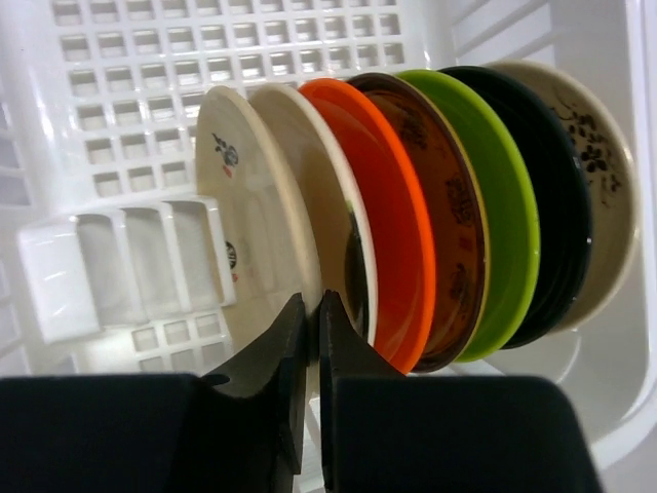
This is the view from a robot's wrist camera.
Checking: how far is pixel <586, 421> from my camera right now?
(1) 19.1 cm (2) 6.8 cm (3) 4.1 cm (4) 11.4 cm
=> 1
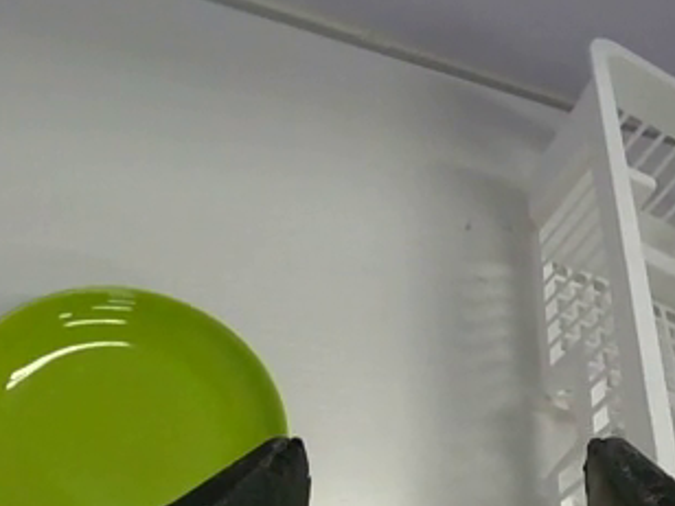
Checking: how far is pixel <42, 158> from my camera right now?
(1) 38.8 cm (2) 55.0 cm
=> 2
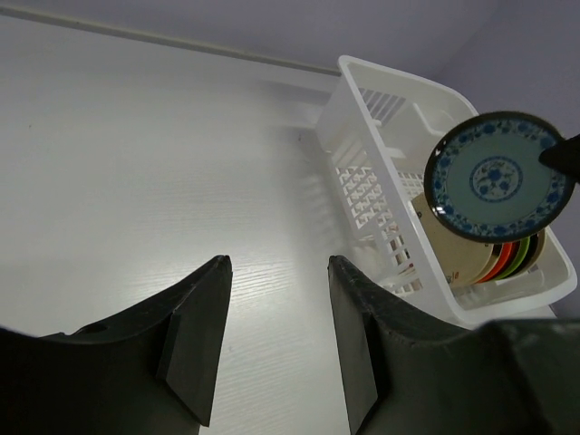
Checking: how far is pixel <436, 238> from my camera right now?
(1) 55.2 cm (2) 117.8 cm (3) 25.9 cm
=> 1
